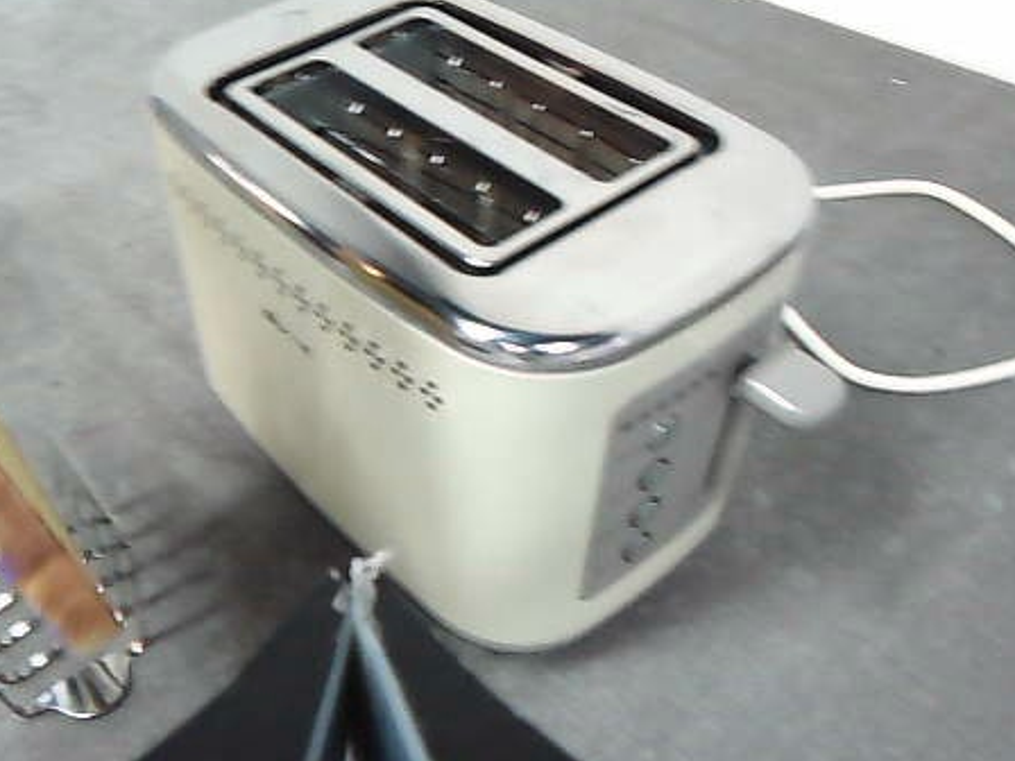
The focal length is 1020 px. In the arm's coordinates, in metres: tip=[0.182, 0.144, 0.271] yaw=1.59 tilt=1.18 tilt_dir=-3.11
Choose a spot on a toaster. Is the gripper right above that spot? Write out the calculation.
Toaster: pixel (492, 266)
Spot straight below the gripper: below the image
Offset right in the image ≈ 0.037 m
Offset up in the image ≈ 0.175 m
Image right, in the arm's axes = (cos(yaw), sin(yaw)) = (cos(1.59), sin(1.59)) = (-0.019, 1.000)
Image up, in the arm's axes = (-sin(yaw), cos(yaw)) = (-1.000, -0.019)
Move = offset right × image right + offset up × image up = 0.037 × (-0.019, 1.000) + 0.175 × (-1.000, -0.019) = (-0.176, 0.034) m
Target = tip + move = (0.182, 0.144) + (-0.176, 0.034) = (0.006, 0.178) m
Length of the move = √((-0.176)² + 0.034²) = 0.179 m
Lined up (within 0.02 m)? 0.179 ≥ 0.02, so no
